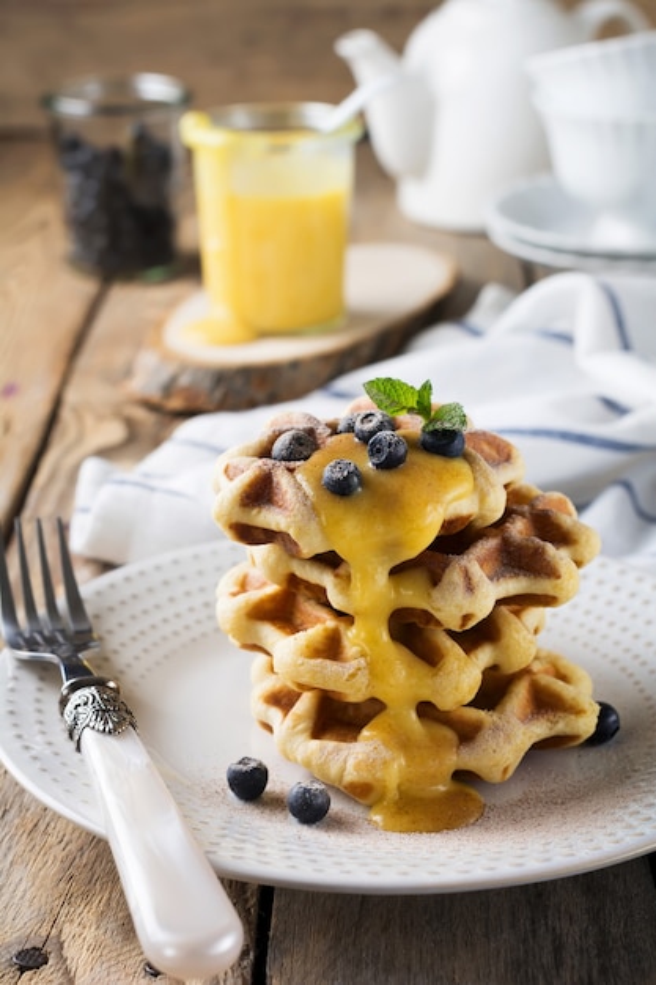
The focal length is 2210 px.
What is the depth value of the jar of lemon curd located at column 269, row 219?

about 92.9 cm

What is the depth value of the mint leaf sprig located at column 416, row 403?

about 61.1 cm

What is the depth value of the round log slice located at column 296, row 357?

about 90.9 cm

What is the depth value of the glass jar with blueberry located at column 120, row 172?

about 101.7 cm

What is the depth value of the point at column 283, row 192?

about 93.2 cm

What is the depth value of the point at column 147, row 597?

about 68.3 cm

